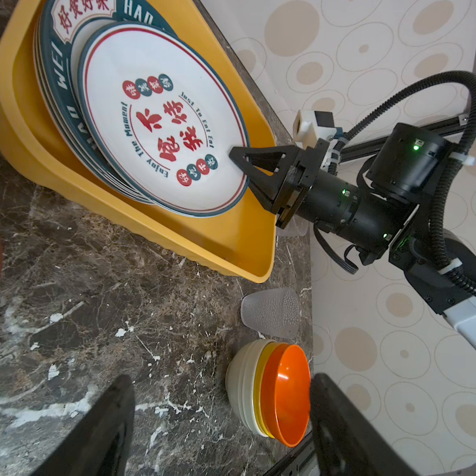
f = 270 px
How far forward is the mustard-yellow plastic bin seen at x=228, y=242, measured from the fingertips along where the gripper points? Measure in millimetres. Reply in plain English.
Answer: Along where the gripper points, the separation between its tips and the mustard-yellow plastic bin seen at x=228, y=242 is 322 millimetres.
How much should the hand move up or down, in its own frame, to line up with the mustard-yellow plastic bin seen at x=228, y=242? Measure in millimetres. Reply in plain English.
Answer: The up/down move of the end effector in its own frame that lines it up with the mustard-yellow plastic bin seen at x=228, y=242 is 111 millimetres down.
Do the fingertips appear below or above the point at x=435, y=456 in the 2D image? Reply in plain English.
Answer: The fingertips appear above the point at x=435, y=456 in the 2D image.
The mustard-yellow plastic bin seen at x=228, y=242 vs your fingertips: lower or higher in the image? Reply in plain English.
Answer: In the image, the mustard-yellow plastic bin seen at x=228, y=242 appears higher than the fingertips.
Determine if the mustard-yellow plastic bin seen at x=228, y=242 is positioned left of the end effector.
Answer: No.
